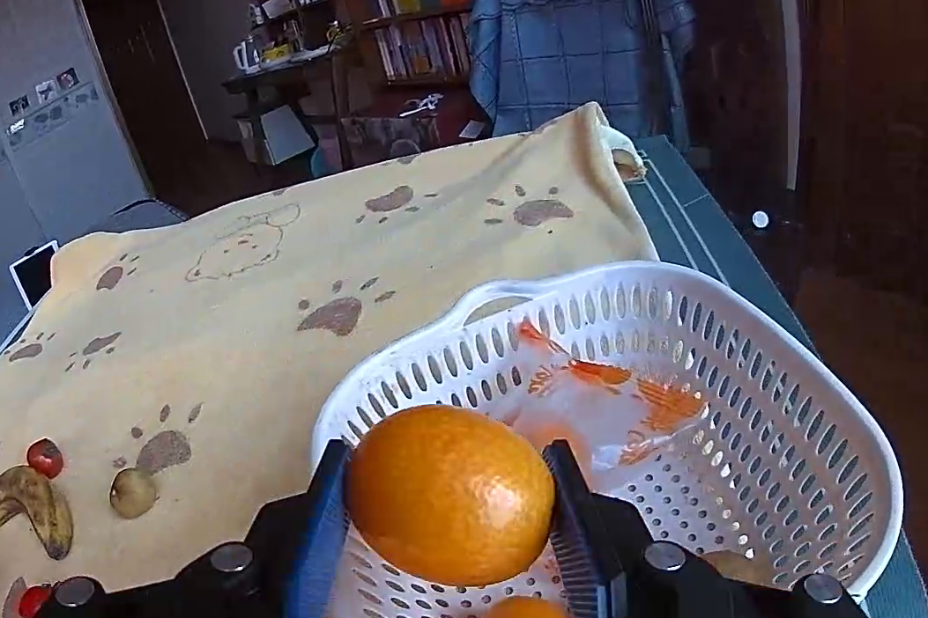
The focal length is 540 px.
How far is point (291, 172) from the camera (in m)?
3.210
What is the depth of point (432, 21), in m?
1.782
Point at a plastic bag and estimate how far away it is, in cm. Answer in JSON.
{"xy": [613, 416], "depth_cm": 18.0}
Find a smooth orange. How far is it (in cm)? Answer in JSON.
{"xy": [447, 491], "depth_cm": 9.8}
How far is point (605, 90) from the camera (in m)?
1.166
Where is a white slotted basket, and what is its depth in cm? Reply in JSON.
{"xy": [784, 475], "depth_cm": 16.1}
